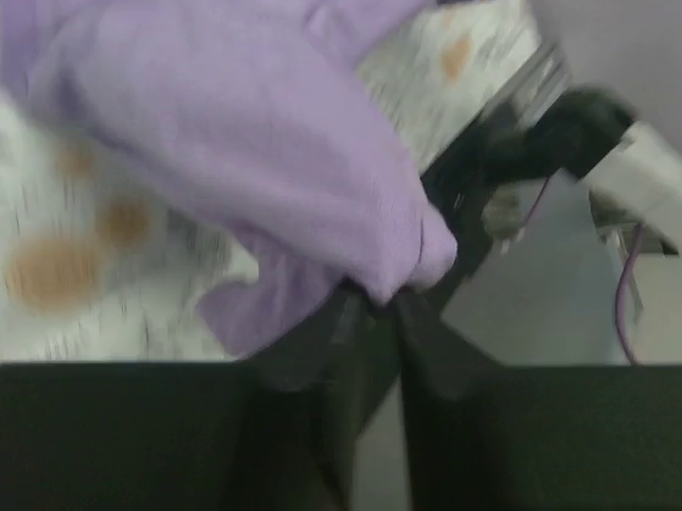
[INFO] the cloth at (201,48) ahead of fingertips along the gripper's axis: 8 cm
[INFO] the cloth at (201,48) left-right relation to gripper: left
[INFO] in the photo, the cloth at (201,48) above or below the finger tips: above
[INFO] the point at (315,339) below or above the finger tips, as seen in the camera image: below
